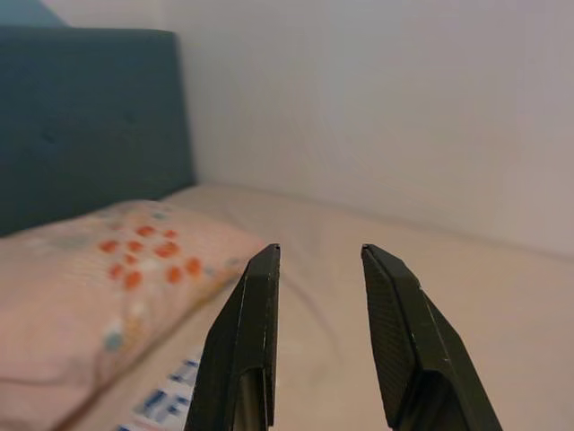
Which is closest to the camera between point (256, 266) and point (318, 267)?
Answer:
Point (256, 266)
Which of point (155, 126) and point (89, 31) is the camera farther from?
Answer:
Point (155, 126)
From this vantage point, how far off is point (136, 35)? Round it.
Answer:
36 inches
